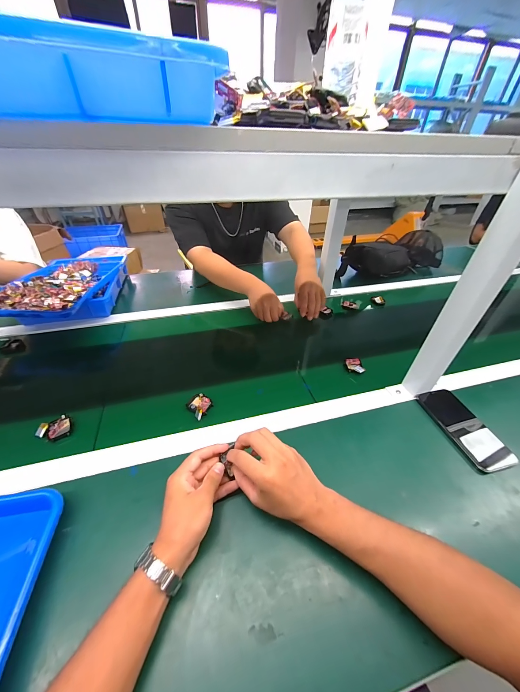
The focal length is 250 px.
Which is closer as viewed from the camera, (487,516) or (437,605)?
(437,605)

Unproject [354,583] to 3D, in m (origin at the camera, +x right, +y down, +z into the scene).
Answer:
(0.114, 0.287, 0.305)

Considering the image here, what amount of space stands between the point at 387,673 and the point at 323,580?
8.6 cm

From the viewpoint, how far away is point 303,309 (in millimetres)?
708

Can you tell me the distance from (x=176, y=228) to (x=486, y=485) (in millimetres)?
969

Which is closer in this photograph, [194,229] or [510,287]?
[194,229]

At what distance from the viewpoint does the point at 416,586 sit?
0.259 metres

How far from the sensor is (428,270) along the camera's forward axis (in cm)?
100.7

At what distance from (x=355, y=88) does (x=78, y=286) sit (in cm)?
75.9

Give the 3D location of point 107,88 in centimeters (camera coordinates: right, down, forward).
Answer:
(-10.8, -18.3, 18.0)

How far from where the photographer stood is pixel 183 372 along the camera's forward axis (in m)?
1.217

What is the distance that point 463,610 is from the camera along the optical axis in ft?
0.791

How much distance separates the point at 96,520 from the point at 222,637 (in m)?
0.208

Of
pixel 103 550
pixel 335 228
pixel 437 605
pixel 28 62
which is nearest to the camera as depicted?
pixel 28 62

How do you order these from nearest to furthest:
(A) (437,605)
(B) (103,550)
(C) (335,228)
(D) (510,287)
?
1. (A) (437,605)
2. (B) (103,550)
3. (C) (335,228)
4. (D) (510,287)

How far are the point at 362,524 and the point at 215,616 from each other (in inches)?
7.64

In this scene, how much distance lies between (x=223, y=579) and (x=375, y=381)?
446mm

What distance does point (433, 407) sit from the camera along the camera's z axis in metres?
0.487

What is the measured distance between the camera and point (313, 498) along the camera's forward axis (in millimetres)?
311

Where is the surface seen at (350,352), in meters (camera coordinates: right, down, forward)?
(0.327, 0.025, 0.915)

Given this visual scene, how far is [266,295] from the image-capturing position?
0.673 m

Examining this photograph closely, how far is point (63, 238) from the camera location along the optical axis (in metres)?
2.088

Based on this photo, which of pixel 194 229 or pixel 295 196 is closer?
pixel 295 196
